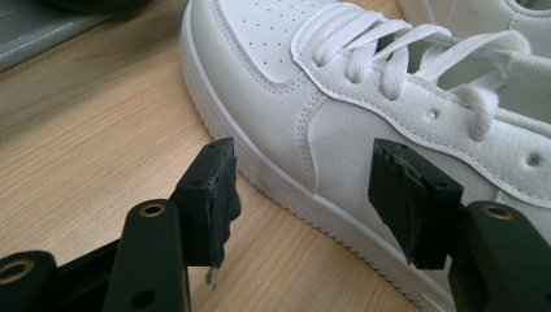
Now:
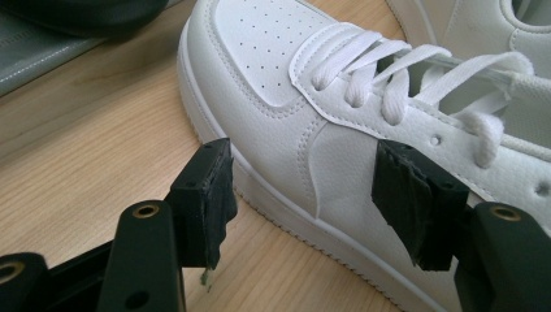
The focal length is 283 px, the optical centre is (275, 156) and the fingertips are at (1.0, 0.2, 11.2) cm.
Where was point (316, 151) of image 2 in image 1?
[316, 126]
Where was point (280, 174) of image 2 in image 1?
[280, 150]
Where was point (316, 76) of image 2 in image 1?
[317, 52]
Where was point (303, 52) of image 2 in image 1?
[305, 30]
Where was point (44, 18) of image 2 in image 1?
out of view
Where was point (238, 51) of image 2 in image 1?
[241, 28]
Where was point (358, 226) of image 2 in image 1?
[355, 201]
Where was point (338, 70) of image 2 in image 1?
[339, 47]
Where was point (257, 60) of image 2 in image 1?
[260, 37]
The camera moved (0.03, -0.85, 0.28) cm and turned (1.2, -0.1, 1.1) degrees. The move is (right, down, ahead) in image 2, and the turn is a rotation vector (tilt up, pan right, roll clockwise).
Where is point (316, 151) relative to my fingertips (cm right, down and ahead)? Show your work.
Match in image 1: (316, 126)
Lens distortion: small
Corrected for the turn = (316, 126) rotated by (-1.2, 0.1, -1.1) degrees = (316, 131)
Disparity in y = 131 - 151 = -20 px
Pixels from centre = 131 - 156 = -25 px
Depth = (focal length · move down - pixels from centre · move ahead) / disparity = (283 · (-0.85) - (-25) · 0.28) / (-20) = (-240.55 - (-7)) / (-20) = -233.55 / (-20) = 11.7 cm
Right of the camera = (x - centre x) · depth / focal length = (316 - 275) · 11.7 / 283 = 1.7 cm
Down from the camera = (y - centre y) · depth / focal length = (151 - 156) · 11.7 / 283 = -0.2 cm
From the fingertips = (right, down, depth) - fingertips = (1.7, -0.2, 11.7) - (1.0, 0.2, 11.2) = (0.7, -0.4, 0.5) cm
Between the fingers? maybe
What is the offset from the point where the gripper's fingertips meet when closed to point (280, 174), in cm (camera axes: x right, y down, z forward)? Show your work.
Match in image 1: (280, 150)
Lens distortion: small
Corrected for the turn = (280, 150) rotated by (-1.2, 0.1, -1.1) degrees = (280, 156)
Disparity in y = 156 - 174 = -18 px
Pixels from centre = 156 - 156 = 0 px
Depth = (focal length · move down - pixels from centre · move ahead) / disparity = (283 · (-0.85) - 0 · 0.28) / (-18) = (-240.55 - 0) / (-18) = -240.55 / (-18) = 13.4 cm
Right of the camera = (x - centre x) · depth / focal length = (280 - 275) · 13.4 / 283 = 0.2 cm
Down from the camera = (y - centre y) · depth / focal length = (174 - 156) · 13.4 / 283 = 0.9 cm
From the fingertips = (right, down, depth) - fingertips = (0.2, 0.9, 13.4) - (1.0, 0.2, 11.2) = (-0.8, 0.7, 2.2) cm
Between the fingers? no
